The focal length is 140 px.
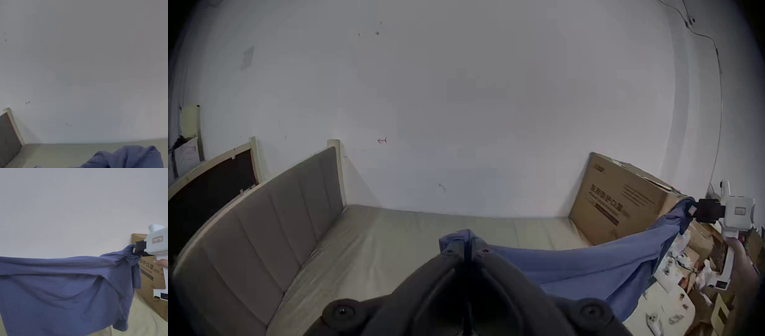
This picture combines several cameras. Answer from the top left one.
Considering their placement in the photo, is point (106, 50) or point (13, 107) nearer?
point (106, 50)

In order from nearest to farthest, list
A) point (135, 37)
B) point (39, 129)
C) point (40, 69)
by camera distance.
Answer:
1. point (135, 37)
2. point (40, 69)
3. point (39, 129)

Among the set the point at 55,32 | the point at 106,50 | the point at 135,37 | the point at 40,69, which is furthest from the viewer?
the point at 40,69

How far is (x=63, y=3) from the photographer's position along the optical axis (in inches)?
33.89

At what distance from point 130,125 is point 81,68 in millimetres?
510

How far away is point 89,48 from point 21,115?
84.1 cm

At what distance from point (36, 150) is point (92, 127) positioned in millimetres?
561

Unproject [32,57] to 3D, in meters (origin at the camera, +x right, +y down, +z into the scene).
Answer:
(-0.388, -0.202, 1.027)

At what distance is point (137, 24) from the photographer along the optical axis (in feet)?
2.46

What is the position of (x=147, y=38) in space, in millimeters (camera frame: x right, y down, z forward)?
(351, -278, 748)

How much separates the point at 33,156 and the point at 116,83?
86.8cm

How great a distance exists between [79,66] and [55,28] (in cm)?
31.1

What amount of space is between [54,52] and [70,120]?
19.72 inches

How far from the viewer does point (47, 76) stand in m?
1.02

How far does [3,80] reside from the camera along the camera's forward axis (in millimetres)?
1185

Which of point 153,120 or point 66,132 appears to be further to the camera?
point 66,132

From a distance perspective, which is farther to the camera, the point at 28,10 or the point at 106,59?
the point at 28,10

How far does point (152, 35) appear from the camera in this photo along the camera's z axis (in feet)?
2.40

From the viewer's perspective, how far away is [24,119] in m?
1.21

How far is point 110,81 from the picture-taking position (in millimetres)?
880

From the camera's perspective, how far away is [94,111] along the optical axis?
0.96 m

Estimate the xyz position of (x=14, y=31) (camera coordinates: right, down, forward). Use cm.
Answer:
(-56.8, -42.6, 103.1)

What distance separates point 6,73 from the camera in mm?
1150
